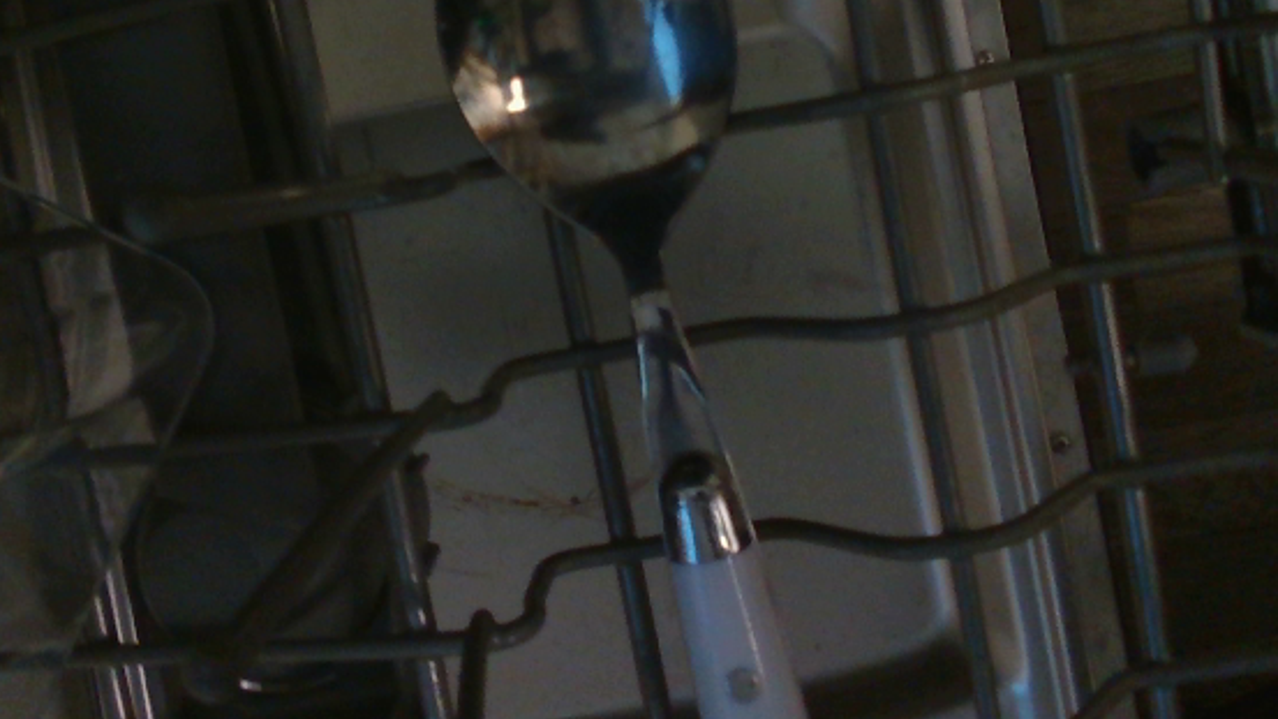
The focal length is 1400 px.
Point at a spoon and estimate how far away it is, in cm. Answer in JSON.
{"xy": [581, 1], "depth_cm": 19.3}
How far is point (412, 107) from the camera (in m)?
0.568
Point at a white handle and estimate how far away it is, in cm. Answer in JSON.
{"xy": [752, 701], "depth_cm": 21.0}
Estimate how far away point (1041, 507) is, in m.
0.210
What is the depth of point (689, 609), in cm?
21.3
